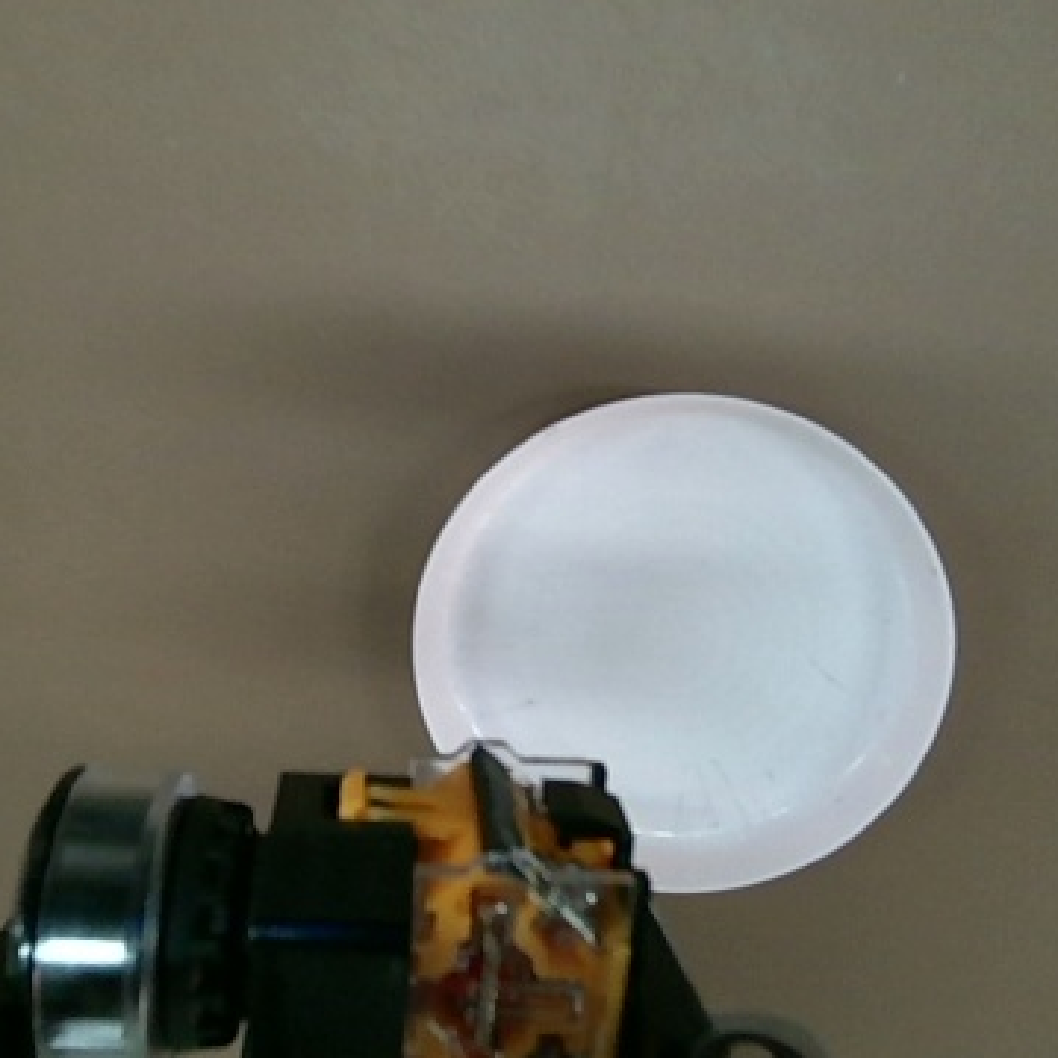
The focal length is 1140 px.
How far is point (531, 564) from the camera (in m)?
0.405
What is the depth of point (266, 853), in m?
0.123
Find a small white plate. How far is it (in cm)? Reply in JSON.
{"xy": [685, 590], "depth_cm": 40.1}
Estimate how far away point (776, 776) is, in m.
0.411
